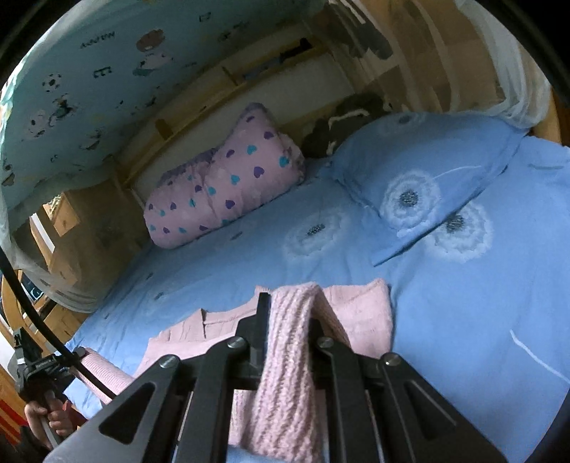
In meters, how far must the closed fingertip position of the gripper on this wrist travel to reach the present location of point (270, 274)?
0.314

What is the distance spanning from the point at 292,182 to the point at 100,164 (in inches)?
56.45

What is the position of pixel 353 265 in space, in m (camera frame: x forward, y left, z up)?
(0.332, -0.124, -0.036)

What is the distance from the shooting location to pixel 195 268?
713 millimetres

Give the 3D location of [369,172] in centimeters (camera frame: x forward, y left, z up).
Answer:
(46.4, -22.4, 16.5)

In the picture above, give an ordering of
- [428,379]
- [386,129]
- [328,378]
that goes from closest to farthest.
[328,378] < [428,379] < [386,129]

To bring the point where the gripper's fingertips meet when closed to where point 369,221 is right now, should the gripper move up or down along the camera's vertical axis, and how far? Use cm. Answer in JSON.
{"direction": "up", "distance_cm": 7.7}

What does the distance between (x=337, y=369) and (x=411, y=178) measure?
358 mm

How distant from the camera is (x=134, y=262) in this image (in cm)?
135.9

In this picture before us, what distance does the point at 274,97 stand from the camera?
1.134m

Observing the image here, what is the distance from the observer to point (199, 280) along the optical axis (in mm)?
605

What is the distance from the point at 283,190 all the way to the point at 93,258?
126.5 cm

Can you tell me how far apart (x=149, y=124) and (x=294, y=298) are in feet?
5.506

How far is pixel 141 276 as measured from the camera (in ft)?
3.494

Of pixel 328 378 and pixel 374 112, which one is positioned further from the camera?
pixel 374 112

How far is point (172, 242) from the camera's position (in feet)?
3.463

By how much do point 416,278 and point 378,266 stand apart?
6.8cm

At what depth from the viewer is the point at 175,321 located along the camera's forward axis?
1.570ft

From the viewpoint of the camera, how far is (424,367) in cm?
14.4

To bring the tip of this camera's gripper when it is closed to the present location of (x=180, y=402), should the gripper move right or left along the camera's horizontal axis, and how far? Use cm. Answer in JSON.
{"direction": "left", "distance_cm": 3.5}

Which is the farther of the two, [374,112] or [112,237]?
[112,237]

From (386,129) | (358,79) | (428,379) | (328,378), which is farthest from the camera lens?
(358,79)

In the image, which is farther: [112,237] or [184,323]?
[112,237]

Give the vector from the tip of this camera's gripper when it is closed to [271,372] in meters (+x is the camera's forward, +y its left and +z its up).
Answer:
(-0.059, 0.003, -0.011)

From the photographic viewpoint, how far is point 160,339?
0.412m

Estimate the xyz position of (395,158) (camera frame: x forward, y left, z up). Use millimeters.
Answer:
(369, -243, 170)

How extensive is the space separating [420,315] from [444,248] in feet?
0.373
